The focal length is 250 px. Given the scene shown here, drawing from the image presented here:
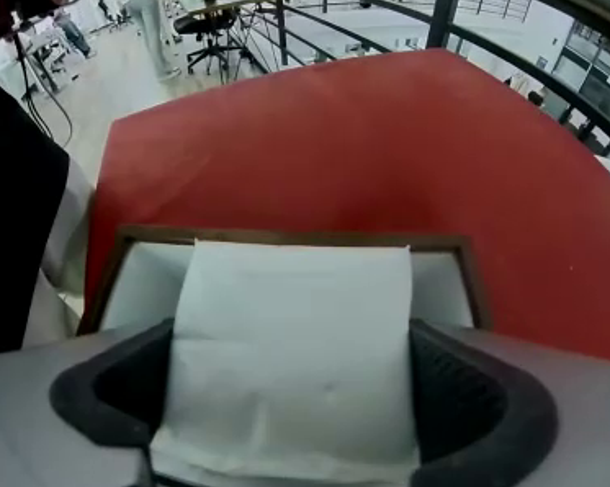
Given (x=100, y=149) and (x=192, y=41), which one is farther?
(x=192, y=41)

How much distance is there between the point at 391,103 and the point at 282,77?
0.206 meters

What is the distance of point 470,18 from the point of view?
322.4 cm

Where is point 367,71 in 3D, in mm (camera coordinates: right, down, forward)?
(128, -331, 400)

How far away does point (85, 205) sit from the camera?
9.70 inches

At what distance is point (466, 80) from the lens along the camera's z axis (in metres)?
0.398

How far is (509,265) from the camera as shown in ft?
0.726

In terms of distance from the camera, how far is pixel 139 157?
0.959 ft

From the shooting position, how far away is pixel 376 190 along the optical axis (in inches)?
10.53

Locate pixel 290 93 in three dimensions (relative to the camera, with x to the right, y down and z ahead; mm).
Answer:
(-22, -248, 360)

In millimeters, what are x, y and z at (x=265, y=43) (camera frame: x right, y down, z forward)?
(-356, -1905, 1851)

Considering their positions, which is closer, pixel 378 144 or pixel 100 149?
pixel 378 144

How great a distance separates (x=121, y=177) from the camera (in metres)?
0.275

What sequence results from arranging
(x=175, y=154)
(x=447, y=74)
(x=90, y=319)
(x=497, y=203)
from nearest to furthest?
(x=90, y=319)
(x=497, y=203)
(x=175, y=154)
(x=447, y=74)

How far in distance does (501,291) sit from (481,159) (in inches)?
7.46

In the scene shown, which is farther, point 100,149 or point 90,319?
point 100,149

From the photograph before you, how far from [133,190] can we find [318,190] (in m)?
0.235

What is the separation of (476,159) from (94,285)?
0.491m

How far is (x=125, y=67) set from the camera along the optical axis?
6.972ft

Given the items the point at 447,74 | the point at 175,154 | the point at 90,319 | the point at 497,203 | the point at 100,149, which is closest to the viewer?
the point at 90,319

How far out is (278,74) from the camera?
0.393m

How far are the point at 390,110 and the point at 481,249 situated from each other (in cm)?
24.6

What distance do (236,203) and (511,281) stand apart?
0.300m
